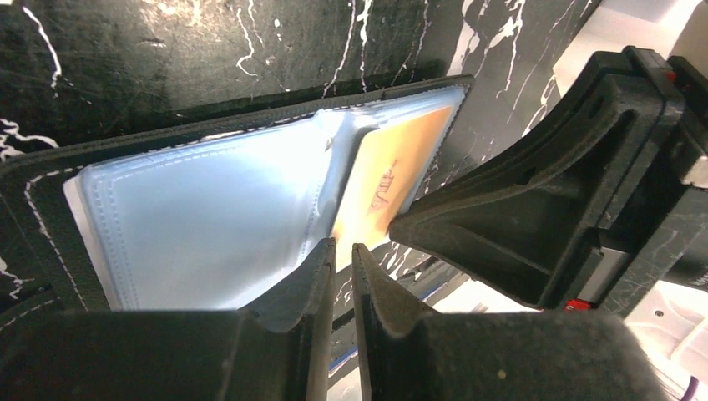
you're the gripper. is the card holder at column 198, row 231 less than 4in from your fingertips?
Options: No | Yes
Yes
